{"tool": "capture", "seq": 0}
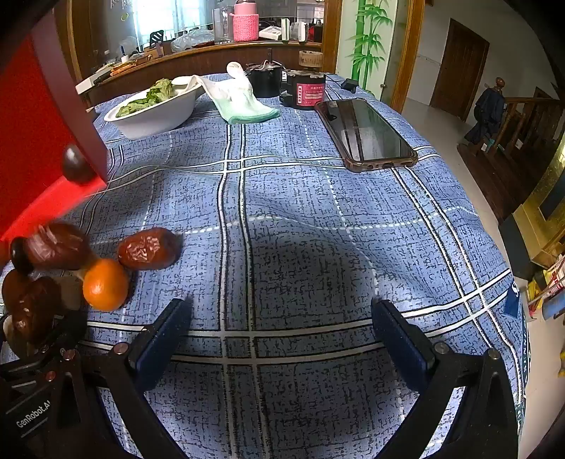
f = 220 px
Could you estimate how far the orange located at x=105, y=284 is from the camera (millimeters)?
90

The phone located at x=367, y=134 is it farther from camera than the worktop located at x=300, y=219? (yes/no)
yes

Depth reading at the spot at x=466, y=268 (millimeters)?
111

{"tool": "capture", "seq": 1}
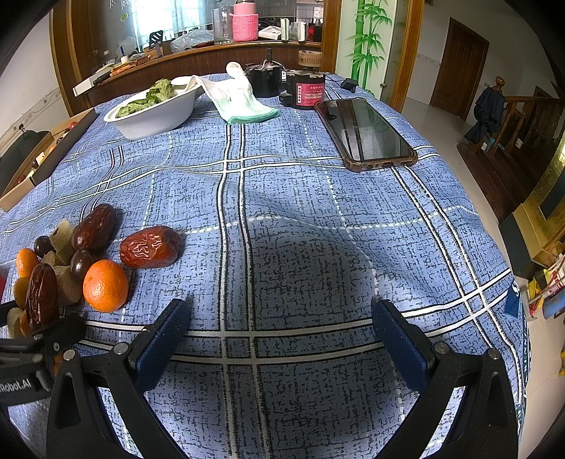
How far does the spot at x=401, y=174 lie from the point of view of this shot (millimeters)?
169

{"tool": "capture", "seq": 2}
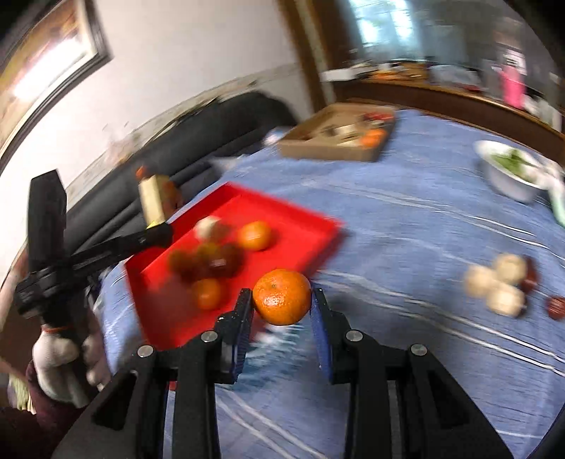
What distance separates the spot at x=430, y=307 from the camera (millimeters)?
153

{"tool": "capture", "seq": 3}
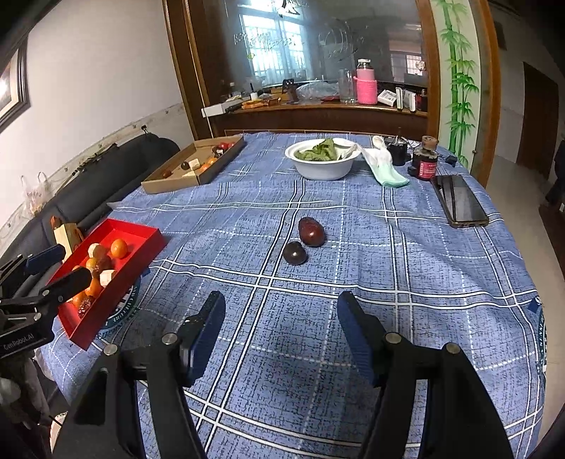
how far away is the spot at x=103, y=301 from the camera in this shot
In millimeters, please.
213

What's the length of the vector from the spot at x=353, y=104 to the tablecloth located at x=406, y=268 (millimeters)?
710

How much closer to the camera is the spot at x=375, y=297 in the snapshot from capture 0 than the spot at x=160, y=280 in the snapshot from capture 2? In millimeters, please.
164

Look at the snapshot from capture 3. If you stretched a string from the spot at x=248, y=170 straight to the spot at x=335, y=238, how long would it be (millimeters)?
308

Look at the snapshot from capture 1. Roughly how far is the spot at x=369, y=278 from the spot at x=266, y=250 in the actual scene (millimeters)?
61

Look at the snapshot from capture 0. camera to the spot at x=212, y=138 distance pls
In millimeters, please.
208

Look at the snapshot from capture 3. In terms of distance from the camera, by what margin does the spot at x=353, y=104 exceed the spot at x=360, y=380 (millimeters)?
529

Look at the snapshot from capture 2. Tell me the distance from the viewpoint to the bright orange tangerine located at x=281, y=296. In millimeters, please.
107

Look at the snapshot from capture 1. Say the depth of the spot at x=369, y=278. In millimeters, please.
110

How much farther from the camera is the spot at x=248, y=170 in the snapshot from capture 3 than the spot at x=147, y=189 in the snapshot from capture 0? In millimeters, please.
329

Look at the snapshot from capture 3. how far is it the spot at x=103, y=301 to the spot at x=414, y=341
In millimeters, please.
370

